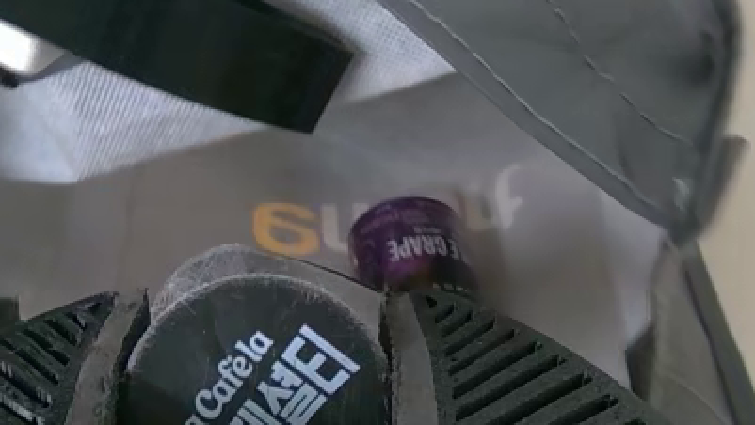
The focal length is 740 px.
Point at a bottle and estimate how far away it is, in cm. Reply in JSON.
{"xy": [255, 422], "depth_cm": 9.9}
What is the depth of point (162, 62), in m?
0.150
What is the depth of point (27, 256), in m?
0.224
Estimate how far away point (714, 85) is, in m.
0.155
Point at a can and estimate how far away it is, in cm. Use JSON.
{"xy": [411, 237], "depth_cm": 32.8}
